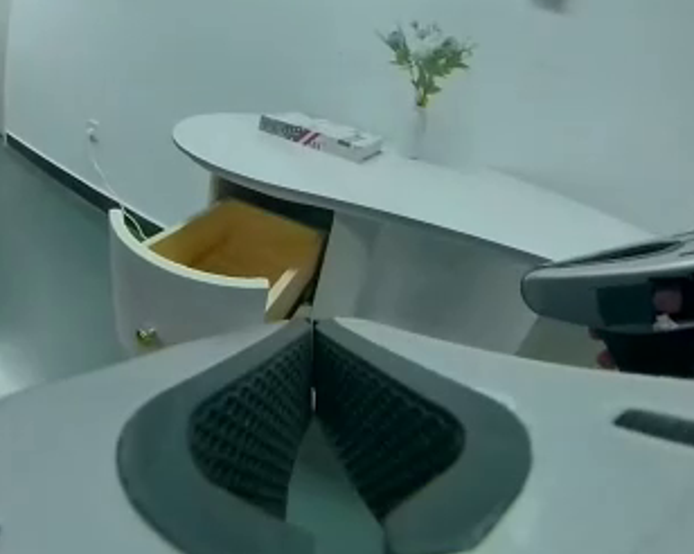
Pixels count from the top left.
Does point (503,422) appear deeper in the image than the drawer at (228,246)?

no

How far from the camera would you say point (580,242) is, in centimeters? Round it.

55 centimeters.

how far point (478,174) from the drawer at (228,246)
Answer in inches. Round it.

My estimate is 24 inches.

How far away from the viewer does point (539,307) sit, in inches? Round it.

Depth: 7 inches.

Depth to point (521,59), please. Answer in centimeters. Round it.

Estimated at 73 centimeters.

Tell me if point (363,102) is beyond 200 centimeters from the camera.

no

